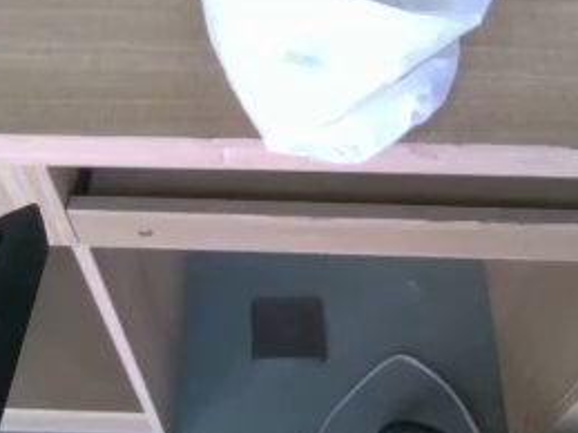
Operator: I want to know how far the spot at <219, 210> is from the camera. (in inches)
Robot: ~20.9 inches
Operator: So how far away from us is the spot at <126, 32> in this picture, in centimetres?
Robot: ~49.1 centimetres
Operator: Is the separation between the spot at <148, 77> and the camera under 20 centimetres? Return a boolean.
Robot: false
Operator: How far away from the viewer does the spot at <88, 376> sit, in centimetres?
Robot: ~94.7 centimetres
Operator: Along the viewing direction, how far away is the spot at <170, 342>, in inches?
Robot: ~39.0 inches
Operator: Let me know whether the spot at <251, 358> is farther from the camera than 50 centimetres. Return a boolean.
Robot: true
